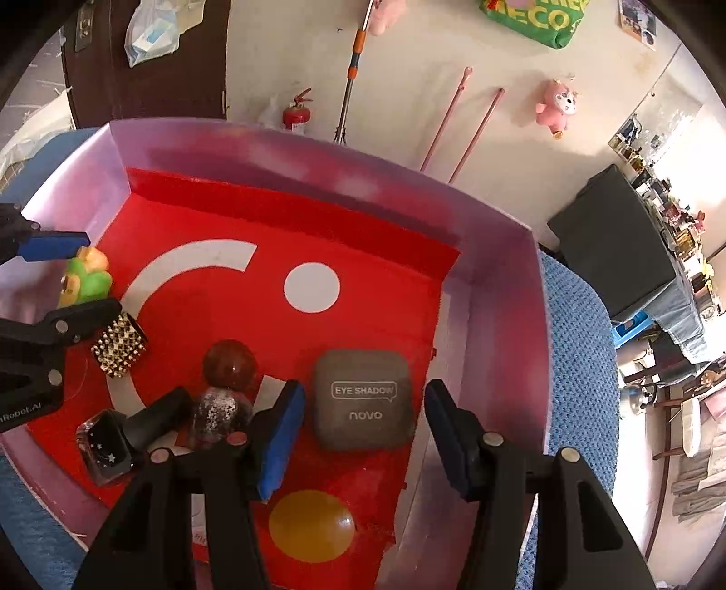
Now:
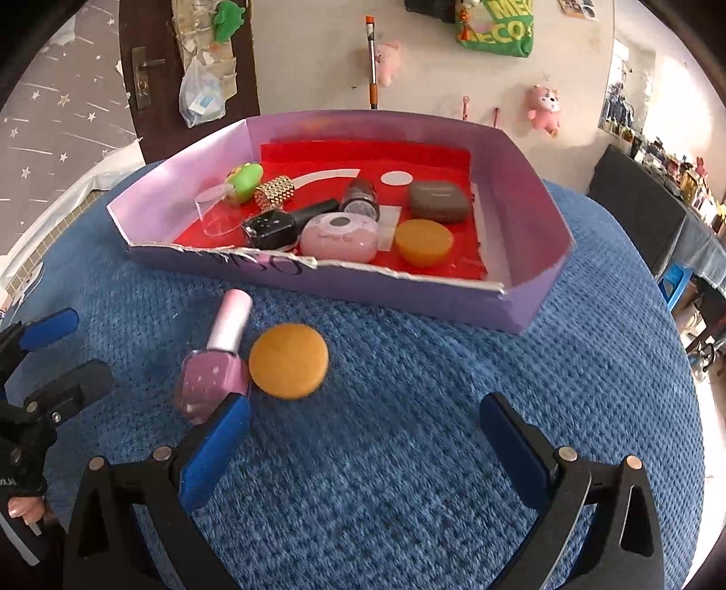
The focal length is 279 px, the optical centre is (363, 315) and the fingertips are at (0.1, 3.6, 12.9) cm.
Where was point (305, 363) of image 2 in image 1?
out of view
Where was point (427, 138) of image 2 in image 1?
[388, 201]
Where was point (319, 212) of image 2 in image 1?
[165, 420]
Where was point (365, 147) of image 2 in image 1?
[280, 202]
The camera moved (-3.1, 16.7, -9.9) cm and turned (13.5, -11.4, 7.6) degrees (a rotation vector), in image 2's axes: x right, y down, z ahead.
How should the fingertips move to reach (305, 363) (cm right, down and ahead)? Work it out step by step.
In image 1: out of view, so can't triangulate
Depth by eye ≈ 12.0 cm
Right of the camera = (x − centre x) × depth / focal length = (305 − 363) × 12.0 / 279 = -2.5 cm
Down from the camera = (y − centre y) × depth / focal length = (363 − 315) × 12.0 / 279 = 2.1 cm
From the fingertips = (right, down, depth) − fingertips = (-2.5, 2.1, 12.0) − (0.1, 3.6, 12.9) = (-2.6, -1.5, -0.9) cm
If I closed now, would that point be between the fingertips? maybe
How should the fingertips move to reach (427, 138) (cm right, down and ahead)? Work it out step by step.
In image 1: (388, 201)
Lens distortion: too large to triangulate
Depth by eye ≈ 25.3 cm
Right of the camera ≈ 6.9 cm
Down from the camera ≈ -19.3 cm
From the fingertips = (right, down, depth) − fingertips = (6.9, -19.3, 25.3) − (0.1, 3.6, 12.9) = (6.8, -22.9, 12.4) cm
If I closed now, would that point be between the fingertips? no
